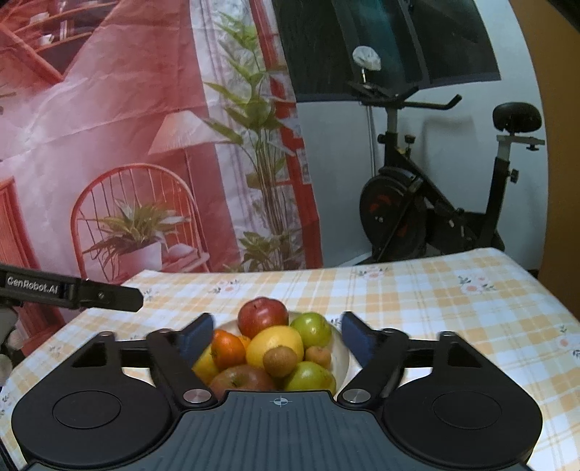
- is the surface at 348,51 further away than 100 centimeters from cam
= Yes
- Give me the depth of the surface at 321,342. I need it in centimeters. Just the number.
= 27.2
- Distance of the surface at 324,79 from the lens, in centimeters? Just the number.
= 150.0
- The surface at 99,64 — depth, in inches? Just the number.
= 20.4
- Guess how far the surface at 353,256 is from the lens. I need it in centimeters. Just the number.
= 167.0
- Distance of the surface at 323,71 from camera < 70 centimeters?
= No
